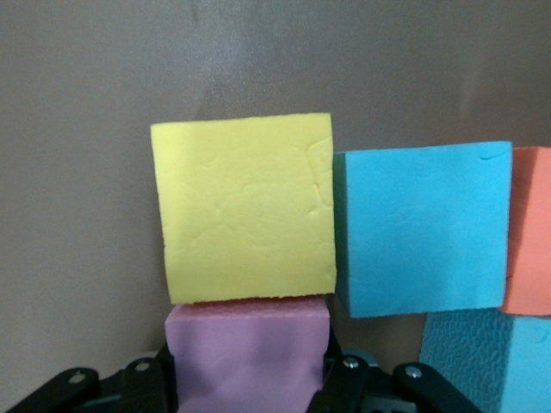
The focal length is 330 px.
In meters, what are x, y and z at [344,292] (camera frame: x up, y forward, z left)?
(-0.031, 0.121, -0.024)

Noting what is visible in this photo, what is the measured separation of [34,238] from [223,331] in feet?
0.40

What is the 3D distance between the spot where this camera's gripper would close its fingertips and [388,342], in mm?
80

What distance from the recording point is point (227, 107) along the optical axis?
0.17 metres

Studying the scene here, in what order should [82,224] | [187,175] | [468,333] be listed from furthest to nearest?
[82,224] > [468,333] > [187,175]

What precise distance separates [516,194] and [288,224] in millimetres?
84

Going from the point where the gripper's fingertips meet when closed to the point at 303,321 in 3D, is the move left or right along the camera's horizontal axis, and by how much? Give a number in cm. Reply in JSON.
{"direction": "right", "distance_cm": 2.0}

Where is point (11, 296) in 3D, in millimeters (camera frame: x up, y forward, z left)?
(-46, 173, 139)

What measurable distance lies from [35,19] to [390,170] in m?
0.17

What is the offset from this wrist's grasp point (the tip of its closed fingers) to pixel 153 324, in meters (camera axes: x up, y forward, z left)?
(-0.004, 0.016, 0.056)

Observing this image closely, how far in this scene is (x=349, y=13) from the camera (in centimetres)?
16.2

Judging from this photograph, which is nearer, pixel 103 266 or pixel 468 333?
pixel 468 333

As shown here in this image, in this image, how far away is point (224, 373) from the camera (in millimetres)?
116

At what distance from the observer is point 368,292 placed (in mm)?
116

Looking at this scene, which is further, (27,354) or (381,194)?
(27,354)

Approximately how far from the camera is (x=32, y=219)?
0.17m

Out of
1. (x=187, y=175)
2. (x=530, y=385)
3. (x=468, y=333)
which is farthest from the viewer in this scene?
(x=468, y=333)

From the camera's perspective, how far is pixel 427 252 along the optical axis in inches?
4.53

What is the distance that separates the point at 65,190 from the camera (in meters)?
0.17

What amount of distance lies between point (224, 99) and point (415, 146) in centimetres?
10.1

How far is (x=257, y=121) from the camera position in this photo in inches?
4.10

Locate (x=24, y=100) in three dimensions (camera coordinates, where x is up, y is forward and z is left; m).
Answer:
(0.052, 0.159, 0.122)

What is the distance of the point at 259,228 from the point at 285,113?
0.08 metres

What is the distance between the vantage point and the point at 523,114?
6.85 inches

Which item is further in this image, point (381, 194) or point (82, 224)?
point (82, 224)

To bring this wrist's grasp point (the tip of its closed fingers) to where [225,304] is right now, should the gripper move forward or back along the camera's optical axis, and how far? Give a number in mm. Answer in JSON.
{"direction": "back", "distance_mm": 45}

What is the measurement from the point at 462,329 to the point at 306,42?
155 millimetres
